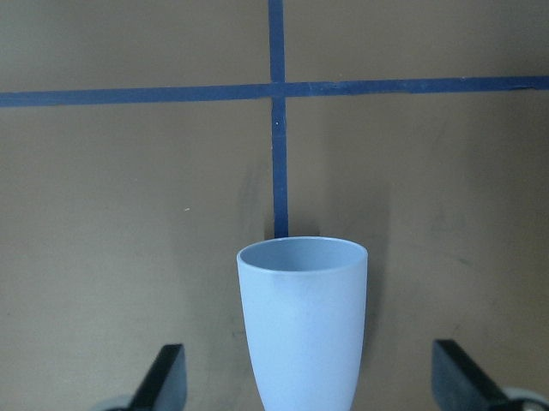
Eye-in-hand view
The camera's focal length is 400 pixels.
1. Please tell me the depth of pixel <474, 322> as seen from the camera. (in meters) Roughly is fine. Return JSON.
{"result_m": 0.29}
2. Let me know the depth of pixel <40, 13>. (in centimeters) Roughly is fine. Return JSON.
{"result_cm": 27}
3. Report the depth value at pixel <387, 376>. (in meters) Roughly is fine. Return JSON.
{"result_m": 0.29}
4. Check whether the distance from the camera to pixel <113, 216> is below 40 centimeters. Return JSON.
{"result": true}
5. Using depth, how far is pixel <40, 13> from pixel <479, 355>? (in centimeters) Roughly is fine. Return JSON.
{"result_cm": 39}
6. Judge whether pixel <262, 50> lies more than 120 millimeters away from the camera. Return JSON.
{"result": true}
